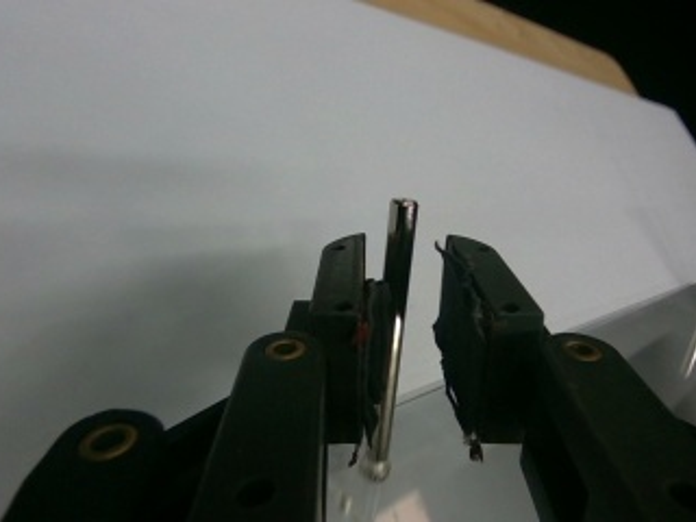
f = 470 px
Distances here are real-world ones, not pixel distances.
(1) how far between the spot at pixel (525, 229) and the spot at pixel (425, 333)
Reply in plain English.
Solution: Straight-line distance, the spot at pixel (525, 229) to the spot at pixel (425, 333): 99 mm.
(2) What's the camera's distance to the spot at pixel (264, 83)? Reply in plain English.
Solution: In camera coordinates, the spot at pixel (264, 83) has a depth of 173 mm.
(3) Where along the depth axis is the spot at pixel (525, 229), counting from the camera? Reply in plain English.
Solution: In camera coordinates, the spot at pixel (525, 229) has a depth of 230 mm.
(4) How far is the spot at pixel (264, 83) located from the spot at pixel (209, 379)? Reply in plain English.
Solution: The spot at pixel (209, 379) lies at a distance from the spot at pixel (264, 83) of about 110 mm.
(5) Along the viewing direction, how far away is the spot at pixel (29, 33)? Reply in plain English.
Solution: The range from the camera to the spot at pixel (29, 33) is 131 mm.
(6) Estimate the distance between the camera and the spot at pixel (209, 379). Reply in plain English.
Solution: Looking through the camera, the spot at pixel (209, 379) is about 117 mm away.
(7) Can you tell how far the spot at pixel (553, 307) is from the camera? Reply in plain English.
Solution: From the viewpoint of this photo, the spot at pixel (553, 307) is 213 mm away.
